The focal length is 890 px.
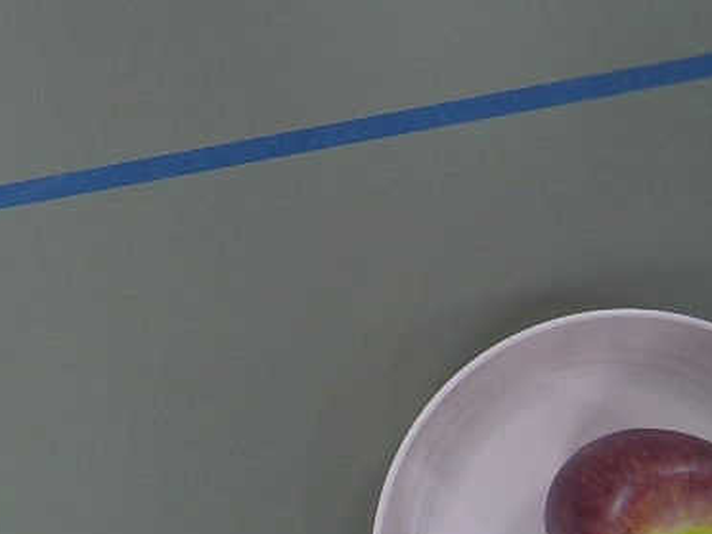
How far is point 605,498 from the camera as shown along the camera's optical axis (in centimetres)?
30.9

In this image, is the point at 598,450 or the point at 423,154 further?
the point at 423,154

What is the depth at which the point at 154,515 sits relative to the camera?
365 mm

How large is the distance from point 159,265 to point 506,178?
15.2 cm

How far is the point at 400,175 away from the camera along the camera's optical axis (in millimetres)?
382

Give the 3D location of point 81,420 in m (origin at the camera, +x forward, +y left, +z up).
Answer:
(0.367, 0.116, -0.065)

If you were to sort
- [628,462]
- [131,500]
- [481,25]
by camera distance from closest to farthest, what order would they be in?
[628,462] → [131,500] → [481,25]

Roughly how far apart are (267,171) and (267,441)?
0.12 meters

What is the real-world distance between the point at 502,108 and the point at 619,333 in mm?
107

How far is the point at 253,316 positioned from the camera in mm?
374

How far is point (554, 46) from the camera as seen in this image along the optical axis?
390 millimetres

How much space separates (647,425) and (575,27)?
171 millimetres

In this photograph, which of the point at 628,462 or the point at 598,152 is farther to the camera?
the point at 598,152

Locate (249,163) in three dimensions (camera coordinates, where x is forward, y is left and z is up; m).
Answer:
(0.379, 0.046, 0.044)

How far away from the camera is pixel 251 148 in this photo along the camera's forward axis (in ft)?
1.25

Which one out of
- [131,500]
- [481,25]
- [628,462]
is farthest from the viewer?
[481,25]

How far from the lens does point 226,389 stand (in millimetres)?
371

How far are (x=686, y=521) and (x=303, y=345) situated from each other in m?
0.16

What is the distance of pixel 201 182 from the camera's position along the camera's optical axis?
37.7 cm

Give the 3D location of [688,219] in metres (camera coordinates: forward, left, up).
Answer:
(0.388, -0.140, 0.020)

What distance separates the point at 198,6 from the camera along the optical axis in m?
0.38

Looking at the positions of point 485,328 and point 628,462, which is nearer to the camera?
point 628,462

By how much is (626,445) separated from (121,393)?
0.20 m
